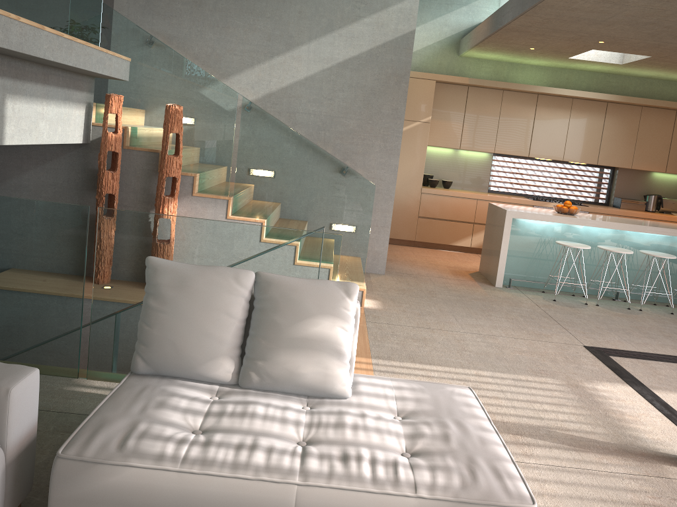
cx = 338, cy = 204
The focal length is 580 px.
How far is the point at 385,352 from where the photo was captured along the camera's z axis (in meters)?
4.23

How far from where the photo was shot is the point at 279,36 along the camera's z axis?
6416mm

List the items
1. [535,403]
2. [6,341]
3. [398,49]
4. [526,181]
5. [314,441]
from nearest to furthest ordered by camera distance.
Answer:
[314,441] → [6,341] → [535,403] → [398,49] → [526,181]

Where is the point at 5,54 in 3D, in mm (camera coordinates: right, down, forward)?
(-2068, -934, 3630)

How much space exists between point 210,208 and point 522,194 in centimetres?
587

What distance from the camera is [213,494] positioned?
1.86m

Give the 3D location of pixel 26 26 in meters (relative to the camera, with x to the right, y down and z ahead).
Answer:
(-1.81, -1.04, 3.39)

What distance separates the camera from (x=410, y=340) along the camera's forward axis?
4551mm

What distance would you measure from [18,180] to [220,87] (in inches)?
77.6

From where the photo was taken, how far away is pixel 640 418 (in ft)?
11.8

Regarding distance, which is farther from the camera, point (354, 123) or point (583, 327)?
point (354, 123)

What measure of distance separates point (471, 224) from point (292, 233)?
5971mm

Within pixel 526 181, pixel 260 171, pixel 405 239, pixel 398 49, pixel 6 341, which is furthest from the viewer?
pixel 526 181

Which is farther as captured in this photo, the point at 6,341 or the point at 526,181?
the point at 526,181

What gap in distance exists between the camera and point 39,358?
128 inches

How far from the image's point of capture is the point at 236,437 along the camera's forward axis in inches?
81.9

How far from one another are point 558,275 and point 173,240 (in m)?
4.71

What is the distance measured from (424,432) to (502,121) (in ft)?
23.5

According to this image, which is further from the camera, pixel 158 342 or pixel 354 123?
pixel 354 123

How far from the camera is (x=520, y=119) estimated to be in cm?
876

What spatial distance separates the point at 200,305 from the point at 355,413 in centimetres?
79

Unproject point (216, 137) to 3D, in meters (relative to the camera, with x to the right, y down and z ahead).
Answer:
(-1.09, -0.60, 5.22)

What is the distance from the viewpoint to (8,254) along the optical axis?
10.5 feet
